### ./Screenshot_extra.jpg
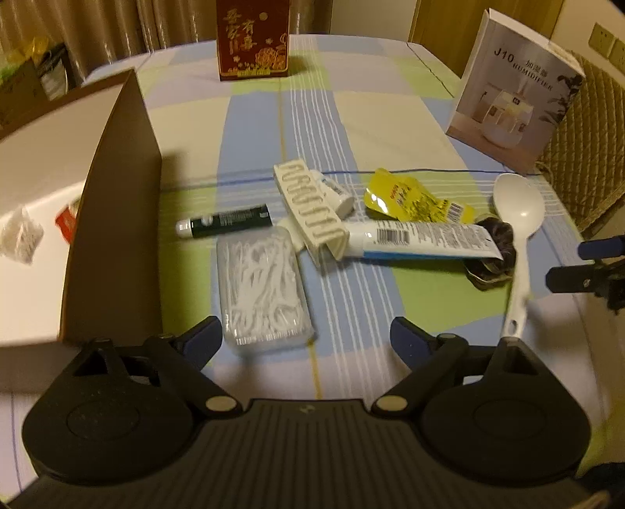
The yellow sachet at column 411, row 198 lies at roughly 244 mm from the camera.
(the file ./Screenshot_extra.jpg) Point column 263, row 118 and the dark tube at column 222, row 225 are 165 mm apart.
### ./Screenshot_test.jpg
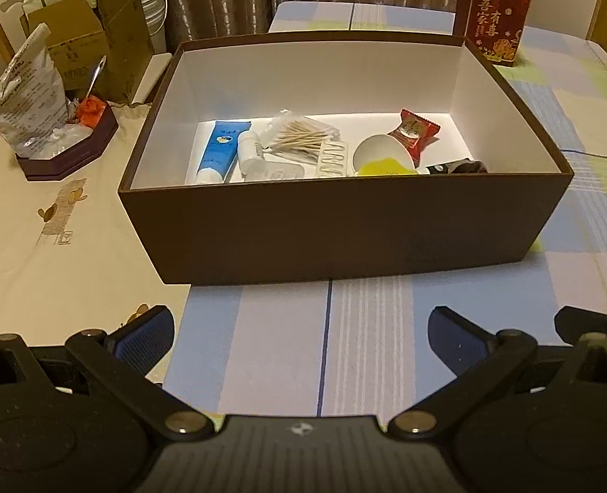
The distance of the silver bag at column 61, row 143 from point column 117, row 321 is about 505 mm.
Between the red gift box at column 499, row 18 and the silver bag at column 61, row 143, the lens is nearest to the red gift box.
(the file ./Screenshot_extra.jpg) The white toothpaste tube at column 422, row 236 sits 204 mm from the camera.
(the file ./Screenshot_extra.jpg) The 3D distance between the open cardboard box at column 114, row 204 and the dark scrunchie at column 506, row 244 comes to 293 mm.
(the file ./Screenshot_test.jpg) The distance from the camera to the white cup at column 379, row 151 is 385 mm.
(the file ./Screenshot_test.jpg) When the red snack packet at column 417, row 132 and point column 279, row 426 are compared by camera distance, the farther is the red snack packet at column 417, row 132.
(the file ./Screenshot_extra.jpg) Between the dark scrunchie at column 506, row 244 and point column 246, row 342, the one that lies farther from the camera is the dark scrunchie at column 506, row 244.
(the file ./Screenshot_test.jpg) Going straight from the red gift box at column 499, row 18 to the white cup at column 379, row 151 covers 361 mm.
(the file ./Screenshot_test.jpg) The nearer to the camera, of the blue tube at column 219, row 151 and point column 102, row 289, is the blue tube at column 219, row 151.
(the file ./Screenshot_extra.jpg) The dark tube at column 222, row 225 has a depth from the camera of 228 mm.
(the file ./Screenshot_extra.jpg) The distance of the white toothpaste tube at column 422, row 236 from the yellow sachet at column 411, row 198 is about 55 mm.
